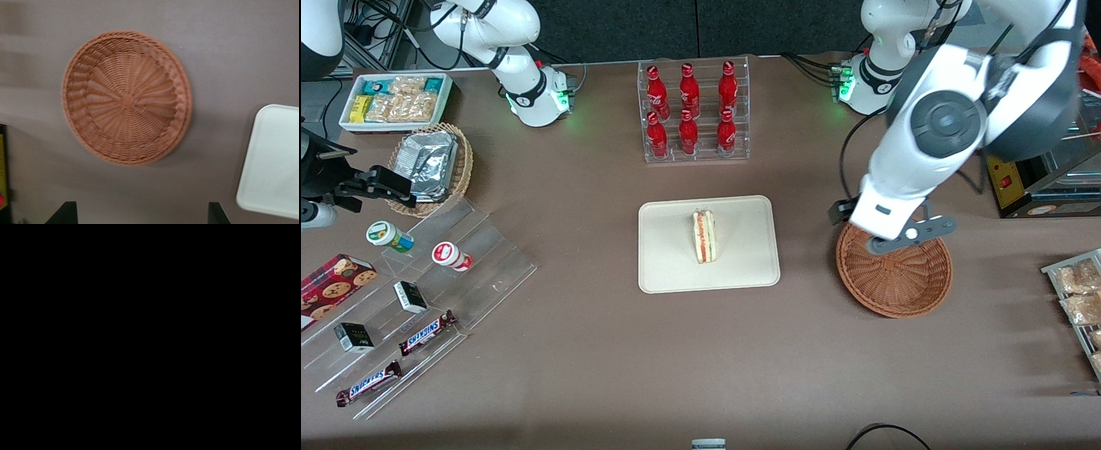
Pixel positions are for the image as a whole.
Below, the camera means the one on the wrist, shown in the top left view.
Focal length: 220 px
For alignment with the basket located at (x=127, y=98), is a rightward move of the end effector required? -> no
Under 300 mm from my fingertips to the tray located at (x=279, y=160)? -> no
How far in the gripper's pointing direction does the basket located at (x=127, y=98) lie beyond the fingertips? No need to be exact. -> 369 mm
To aim at the basket located at (x=127, y=98), must I shift up or down in what my camera sees? -> up
